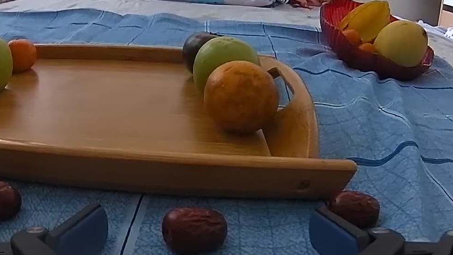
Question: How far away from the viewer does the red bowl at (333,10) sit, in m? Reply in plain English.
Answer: The range from the camera to the red bowl at (333,10) is 0.582 meters.

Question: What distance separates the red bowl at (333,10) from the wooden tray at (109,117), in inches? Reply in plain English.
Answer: The segment joining the red bowl at (333,10) and the wooden tray at (109,117) has a length of 19.1 inches.

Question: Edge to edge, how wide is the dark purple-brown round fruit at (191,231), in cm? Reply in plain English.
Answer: The breadth of the dark purple-brown round fruit at (191,231) is about 2.9 centimeters.

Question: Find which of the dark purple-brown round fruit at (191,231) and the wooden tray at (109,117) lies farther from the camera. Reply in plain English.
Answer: Of the dark purple-brown round fruit at (191,231) and the wooden tray at (109,117), the one farther from the camera is the wooden tray.

